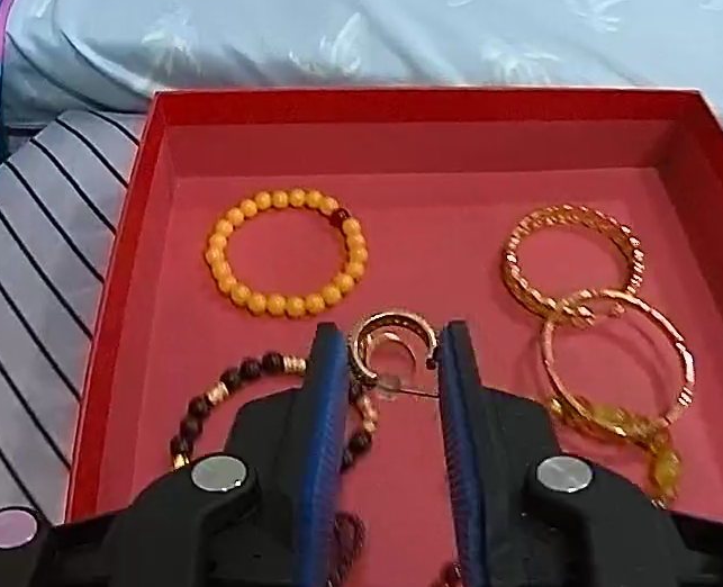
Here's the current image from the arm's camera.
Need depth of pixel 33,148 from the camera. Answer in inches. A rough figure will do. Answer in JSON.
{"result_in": 12}
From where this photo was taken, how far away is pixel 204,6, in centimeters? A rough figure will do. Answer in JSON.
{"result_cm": 32}
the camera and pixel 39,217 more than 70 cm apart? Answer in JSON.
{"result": false}
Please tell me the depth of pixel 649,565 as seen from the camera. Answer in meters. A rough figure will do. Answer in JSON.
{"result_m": 0.07}
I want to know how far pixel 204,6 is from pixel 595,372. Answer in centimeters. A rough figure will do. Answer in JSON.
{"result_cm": 25}
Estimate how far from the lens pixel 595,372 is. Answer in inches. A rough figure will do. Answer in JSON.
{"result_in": 10}
